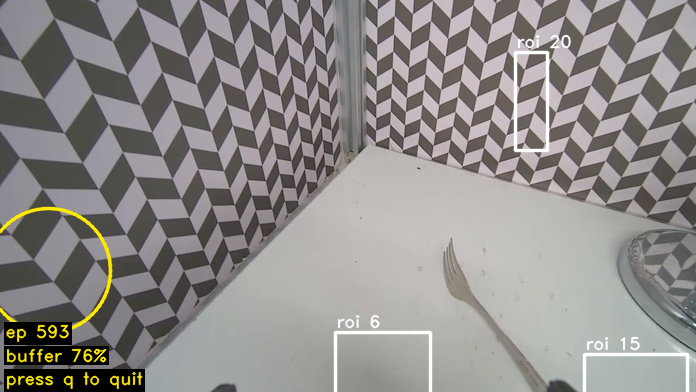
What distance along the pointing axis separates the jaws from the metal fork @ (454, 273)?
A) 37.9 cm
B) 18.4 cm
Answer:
B)
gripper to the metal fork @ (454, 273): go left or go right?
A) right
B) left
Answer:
A)
